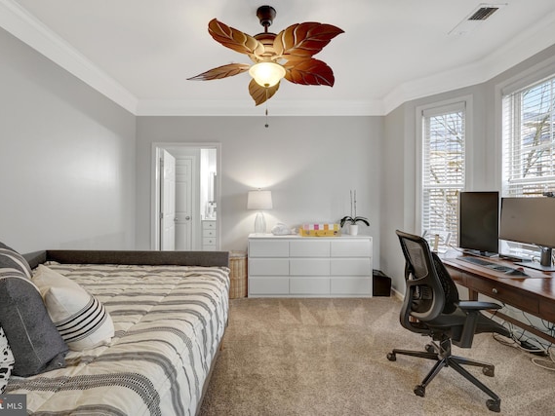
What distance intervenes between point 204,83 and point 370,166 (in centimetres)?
243

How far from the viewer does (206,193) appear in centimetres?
596

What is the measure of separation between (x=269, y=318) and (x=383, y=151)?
2.71 m

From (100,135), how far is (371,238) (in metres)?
3.40

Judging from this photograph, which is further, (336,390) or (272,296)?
(272,296)

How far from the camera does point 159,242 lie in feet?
14.0

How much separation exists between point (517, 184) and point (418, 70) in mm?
1493

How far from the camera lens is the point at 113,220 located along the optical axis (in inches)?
138

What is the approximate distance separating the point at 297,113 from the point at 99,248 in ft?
9.84

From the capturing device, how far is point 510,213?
2384 mm

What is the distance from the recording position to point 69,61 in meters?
2.68

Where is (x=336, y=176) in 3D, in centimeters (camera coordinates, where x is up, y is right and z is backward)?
(44, 83, -416)

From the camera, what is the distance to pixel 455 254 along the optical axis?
2.72m

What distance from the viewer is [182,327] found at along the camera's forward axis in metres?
1.31

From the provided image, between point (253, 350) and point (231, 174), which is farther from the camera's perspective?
point (231, 174)

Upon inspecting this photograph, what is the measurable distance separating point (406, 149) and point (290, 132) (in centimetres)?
152

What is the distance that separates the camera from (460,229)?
279 centimetres

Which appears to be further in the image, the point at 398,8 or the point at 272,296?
the point at 272,296

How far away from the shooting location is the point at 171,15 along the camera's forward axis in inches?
86.0

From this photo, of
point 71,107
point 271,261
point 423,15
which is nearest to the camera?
point 423,15

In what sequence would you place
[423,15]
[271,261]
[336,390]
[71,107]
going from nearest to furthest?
[336,390] < [423,15] < [71,107] < [271,261]

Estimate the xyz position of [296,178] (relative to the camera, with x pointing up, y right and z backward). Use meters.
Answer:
(0.41, 0.26, -4.15)

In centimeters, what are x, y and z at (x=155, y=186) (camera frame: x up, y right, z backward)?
(30, -173, -412)
